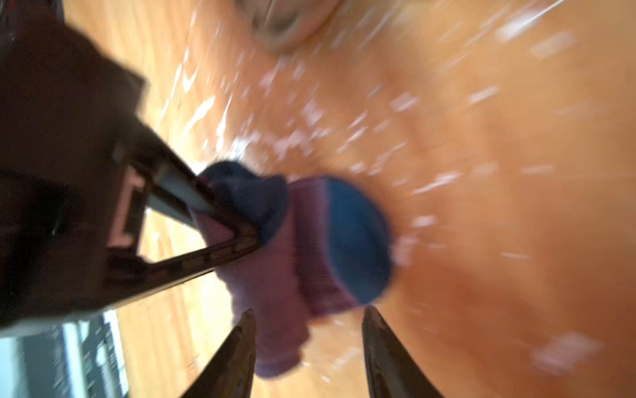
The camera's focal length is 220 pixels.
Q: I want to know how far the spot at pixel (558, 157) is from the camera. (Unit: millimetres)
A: 128 millimetres
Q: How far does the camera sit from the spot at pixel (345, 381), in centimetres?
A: 14.3 centimetres
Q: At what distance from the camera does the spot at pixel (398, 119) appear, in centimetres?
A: 15.0 centimetres
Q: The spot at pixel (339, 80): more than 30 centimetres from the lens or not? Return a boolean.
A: False
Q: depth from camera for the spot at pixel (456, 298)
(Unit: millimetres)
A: 133 millimetres
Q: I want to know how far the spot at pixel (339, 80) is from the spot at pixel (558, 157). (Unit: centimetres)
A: 13.8 centimetres
